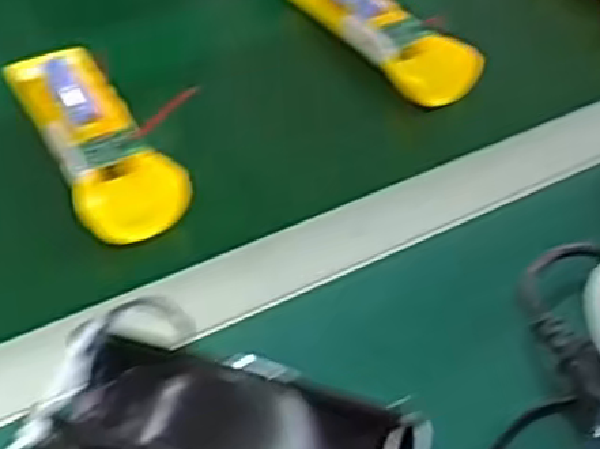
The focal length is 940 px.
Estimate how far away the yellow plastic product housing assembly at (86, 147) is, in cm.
54.3
